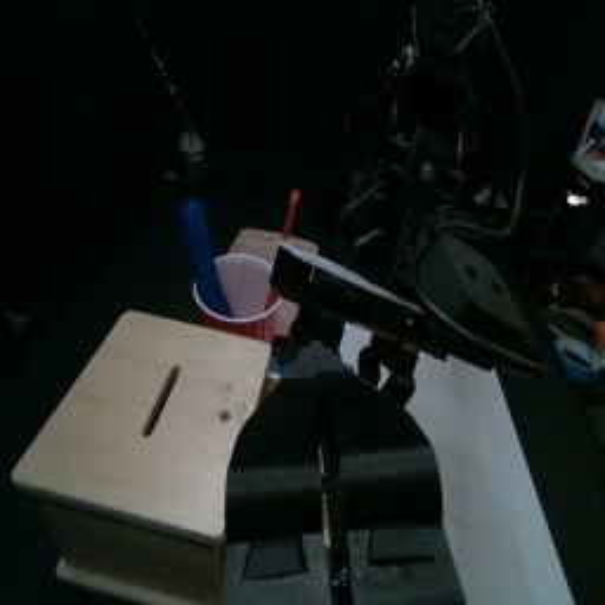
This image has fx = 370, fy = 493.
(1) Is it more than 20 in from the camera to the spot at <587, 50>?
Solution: Yes.
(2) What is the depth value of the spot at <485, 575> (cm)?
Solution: 31
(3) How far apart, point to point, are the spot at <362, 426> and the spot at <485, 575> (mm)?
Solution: 300
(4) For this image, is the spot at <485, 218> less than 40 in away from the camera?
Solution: Yes.
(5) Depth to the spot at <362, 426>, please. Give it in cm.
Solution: 9
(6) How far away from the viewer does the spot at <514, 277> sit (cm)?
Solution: 65
